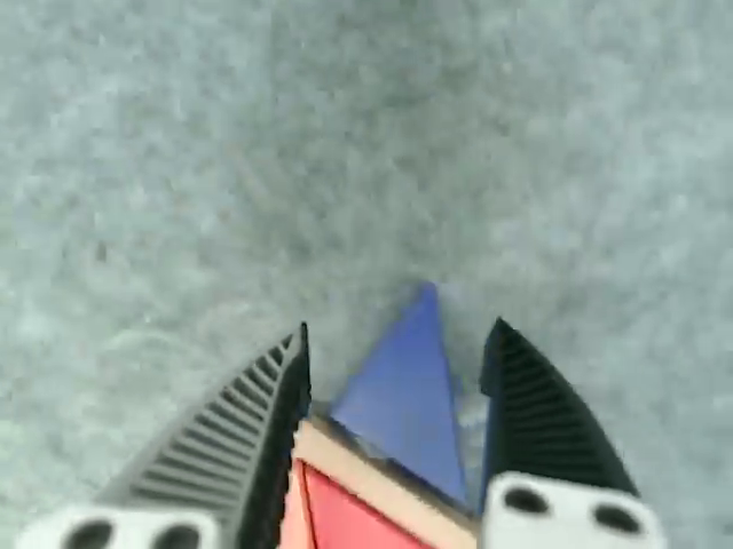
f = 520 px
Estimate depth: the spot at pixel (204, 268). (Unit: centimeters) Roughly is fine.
about 15cm
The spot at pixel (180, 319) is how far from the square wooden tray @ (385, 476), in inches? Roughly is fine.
about 3in
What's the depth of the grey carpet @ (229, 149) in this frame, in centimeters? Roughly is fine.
about 14cm
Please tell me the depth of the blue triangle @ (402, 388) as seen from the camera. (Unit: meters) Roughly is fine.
about 0.15m
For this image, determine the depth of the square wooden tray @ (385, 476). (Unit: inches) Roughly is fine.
about 6in
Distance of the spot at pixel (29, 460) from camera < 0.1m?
no
